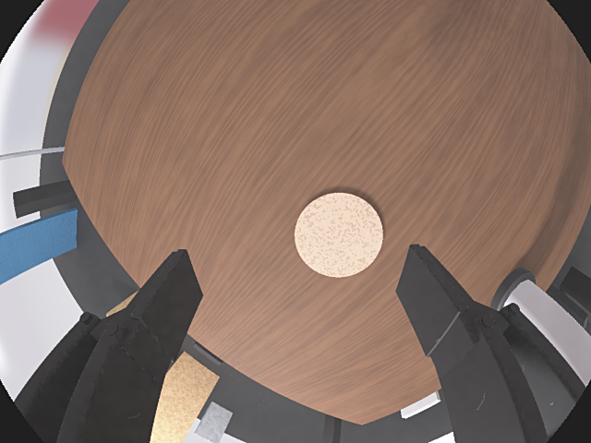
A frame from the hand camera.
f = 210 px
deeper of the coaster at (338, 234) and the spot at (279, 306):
The spot at (279, 306)
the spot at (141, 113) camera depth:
20.5cm
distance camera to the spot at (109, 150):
23.1cm
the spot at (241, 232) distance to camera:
21.8cm
